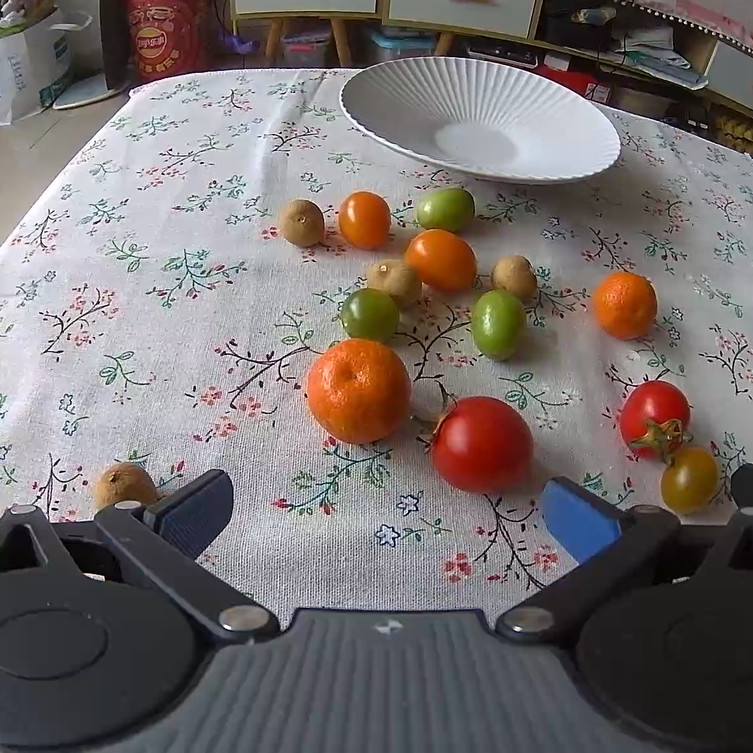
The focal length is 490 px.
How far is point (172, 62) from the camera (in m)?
1.053
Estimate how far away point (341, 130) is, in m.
0.350
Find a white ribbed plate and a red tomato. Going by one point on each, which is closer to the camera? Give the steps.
White ribbed plate: at (481, 116), depth ≈ 35.8 cm
Red tomato: at (483, 445), depth ≈ 17.2 cm
Comparison: 17.2 < 35.8
Closer: red tomato
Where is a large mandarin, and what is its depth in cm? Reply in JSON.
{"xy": [359, 391], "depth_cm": 17.8}
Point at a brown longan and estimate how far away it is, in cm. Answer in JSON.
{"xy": [125, 485], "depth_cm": 15.8}
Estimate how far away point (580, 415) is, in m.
0.215
